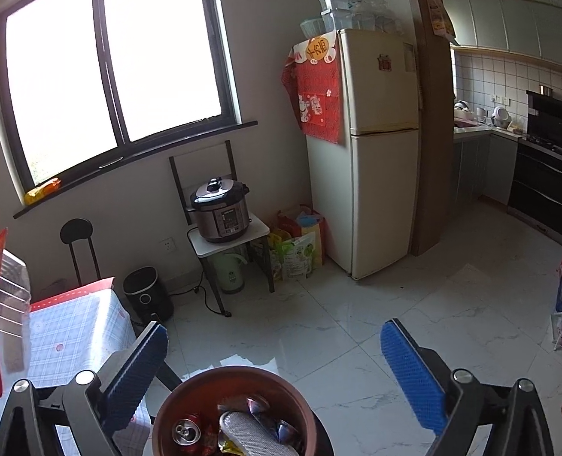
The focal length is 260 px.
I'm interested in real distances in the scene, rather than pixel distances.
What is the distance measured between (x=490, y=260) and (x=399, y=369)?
2.037 m

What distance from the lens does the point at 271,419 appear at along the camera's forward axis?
0.386 metres

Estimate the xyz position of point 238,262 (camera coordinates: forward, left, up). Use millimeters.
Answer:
(1552, 253, -206)

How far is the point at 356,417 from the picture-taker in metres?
0.830

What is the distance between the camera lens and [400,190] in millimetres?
1361

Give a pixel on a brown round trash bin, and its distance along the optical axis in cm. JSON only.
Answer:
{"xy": [235, 437], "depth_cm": 30.8}

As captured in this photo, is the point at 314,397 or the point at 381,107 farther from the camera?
the point at 381,107

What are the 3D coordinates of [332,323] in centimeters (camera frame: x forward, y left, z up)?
(129.8, -27.4, -49.3)

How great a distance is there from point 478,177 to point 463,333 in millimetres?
1816

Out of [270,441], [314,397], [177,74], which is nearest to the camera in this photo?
[270,441]

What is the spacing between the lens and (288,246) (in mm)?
1506

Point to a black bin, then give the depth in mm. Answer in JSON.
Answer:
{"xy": [147, 291], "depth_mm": 1287}

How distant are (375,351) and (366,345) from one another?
2.33 inches

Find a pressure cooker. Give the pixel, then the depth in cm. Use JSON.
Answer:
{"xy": [220, 210], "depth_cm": 118.9}

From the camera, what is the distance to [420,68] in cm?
110.8

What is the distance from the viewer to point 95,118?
1.155 meters

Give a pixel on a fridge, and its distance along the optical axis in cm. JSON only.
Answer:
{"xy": [373, 154], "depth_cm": 117.6}

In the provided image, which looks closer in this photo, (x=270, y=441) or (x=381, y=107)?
(x=270, y=441)

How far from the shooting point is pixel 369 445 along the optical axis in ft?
2.325

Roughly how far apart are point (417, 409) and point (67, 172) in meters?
1.732

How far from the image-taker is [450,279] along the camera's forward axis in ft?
4.620
